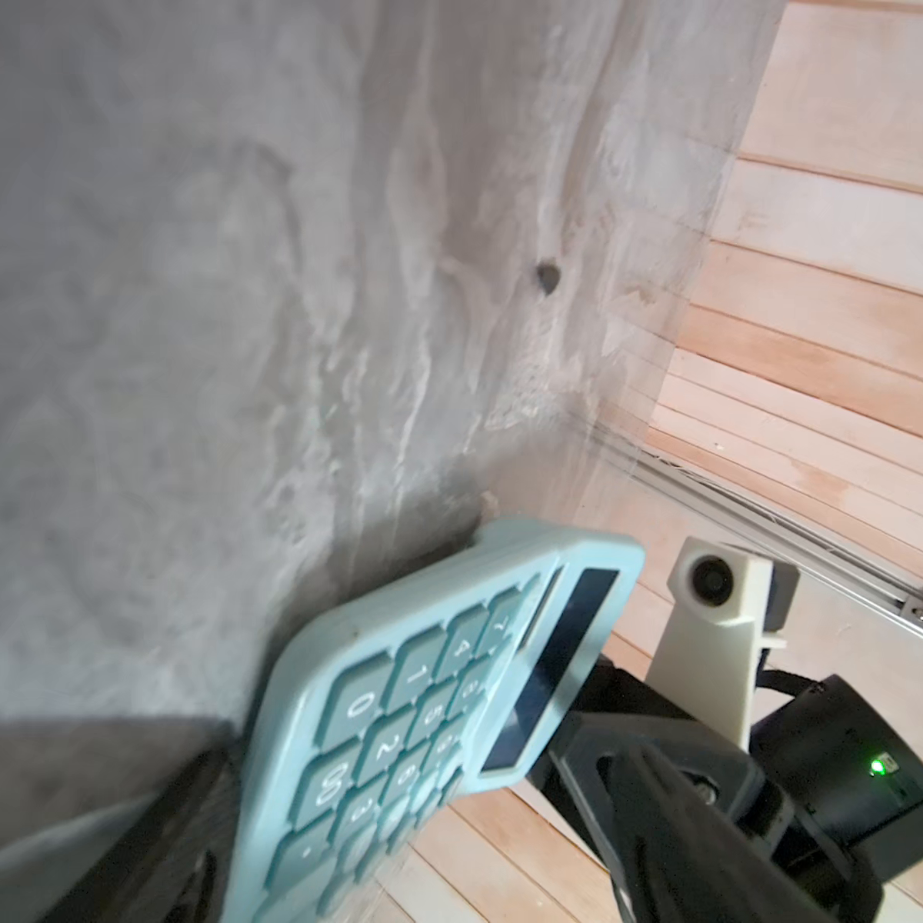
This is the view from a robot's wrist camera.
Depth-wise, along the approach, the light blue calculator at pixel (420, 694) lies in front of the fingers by 1.5 centimetres.
